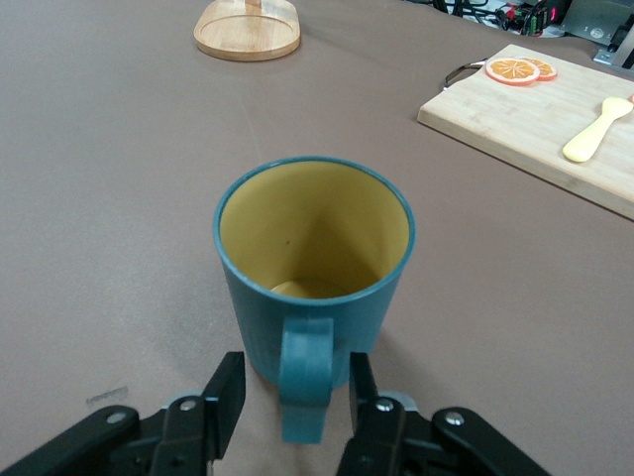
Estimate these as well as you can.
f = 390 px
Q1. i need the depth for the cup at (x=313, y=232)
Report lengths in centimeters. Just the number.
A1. 22.2

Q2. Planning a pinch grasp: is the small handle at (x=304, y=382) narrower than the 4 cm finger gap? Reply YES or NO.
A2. YES

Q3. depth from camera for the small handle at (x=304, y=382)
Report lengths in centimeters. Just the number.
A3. 12.6

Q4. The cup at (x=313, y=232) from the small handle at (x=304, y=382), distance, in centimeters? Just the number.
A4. 10.9

